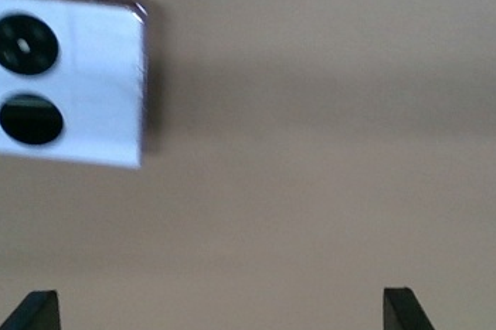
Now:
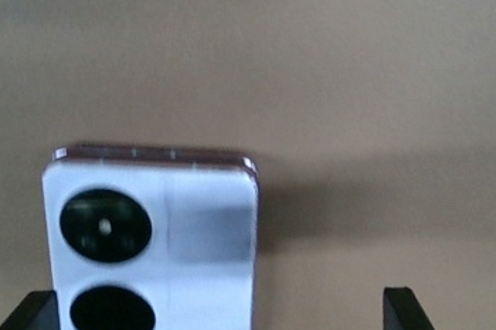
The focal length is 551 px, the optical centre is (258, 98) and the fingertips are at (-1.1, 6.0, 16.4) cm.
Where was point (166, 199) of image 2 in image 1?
[70, 27]
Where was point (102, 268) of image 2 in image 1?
[22, 79]
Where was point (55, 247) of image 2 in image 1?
out of view
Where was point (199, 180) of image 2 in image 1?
[97, 13]
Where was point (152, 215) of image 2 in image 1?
[60, 39]
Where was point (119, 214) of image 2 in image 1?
[34, 36]
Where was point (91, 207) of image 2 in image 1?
[12, 29]
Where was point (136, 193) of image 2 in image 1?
[47, 19]
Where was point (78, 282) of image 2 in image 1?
[3, 89]
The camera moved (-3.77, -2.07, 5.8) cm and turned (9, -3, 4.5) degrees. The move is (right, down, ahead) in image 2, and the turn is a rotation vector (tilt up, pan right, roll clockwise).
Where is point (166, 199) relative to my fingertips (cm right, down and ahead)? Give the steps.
In image 1: (70, 27)
Lens distortion: small
Corrected for the turn = (70, 27) rotated by (-9, 3, -4.5) degrees = (101, 128)
Parallax in y = 128 - 199 = -71 px
Pixels from centre = 128 - 98 = 30 px
Depth = (focal length × move down - pixels from centre × move ahead) / parallax = (551 × (-2.07) - 30 × 5.8) / (-71) = (-1140.57 - 174) / (-71) = -1314.57 / (-71) = 18.5 cm
Right of the camera = (x - centre x) × depth / focal length = (166 - 258) × 18.5 / 551 = -3.1 cm
Down from the camera = (y - centre y) × depth / focal length = (199 - 98) × 18.5 / 551 = 3.4 cm
From the fingertips = (right, down, depth) - fingertips = (-3.1, 3.4, 18.5) - (-1.1, 6.0, 16.4) = (-2.0, -2.6, 2.1) cm
Between the fingers? no
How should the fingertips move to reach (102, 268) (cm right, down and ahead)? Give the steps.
In image 1: (22, 79)
Lens distortion: small
Corrected for the turn = (22, 79) rotated by (-9, 3, -4.5) degrees = (56, 183)
Parallax in y = 183 - 268 = -85 px
Pixels from centre = 183 - 98 = 85 px
Depth = (focal length × move down - pixels from centre × move ahead) / parallax = (551 × (-2.07) - 85 × 5.8) / (-85) = (-1140.57 - 493) / (-85) = -1633.57 / (-85) = 19.2 cm
Right of the camera = (x - centre x) × depth / focal length = (102 - 258) × 19.2 / 551 = -5.4 cm
Down from the camera = (y - centre y) × depth / focal length = (268 - 98) × 19.2 / 551 = 5.9 cm
From the fingertips = (right, down, depth) - fingertips = (-5.4, 5.9, 19.2) - (-1.1, 6.0, 16.4) = (-4.3, -0.1, 2.8) cm
Between the fingers? no
